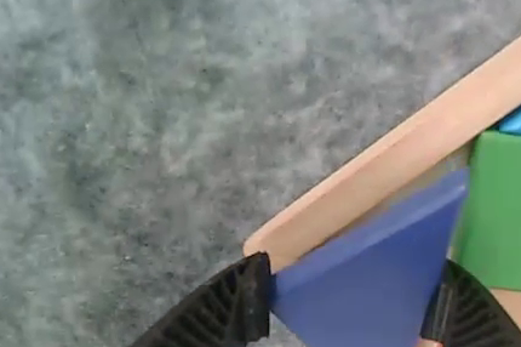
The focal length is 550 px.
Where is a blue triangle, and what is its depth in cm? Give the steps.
Location: (355, 296)
Opposite edges: (306, 256), (430, 297)
Size in the image = sqrt((430 - 306)^2 + (297 - 256)^2) = 131 px
True size: about 2.8 cm
Distance = focal length * true size / size in the image = 550 * 2.8 / 131 = 11.8 cm
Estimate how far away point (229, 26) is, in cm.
12.2
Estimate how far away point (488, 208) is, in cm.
12.4
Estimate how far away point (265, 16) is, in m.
0.12
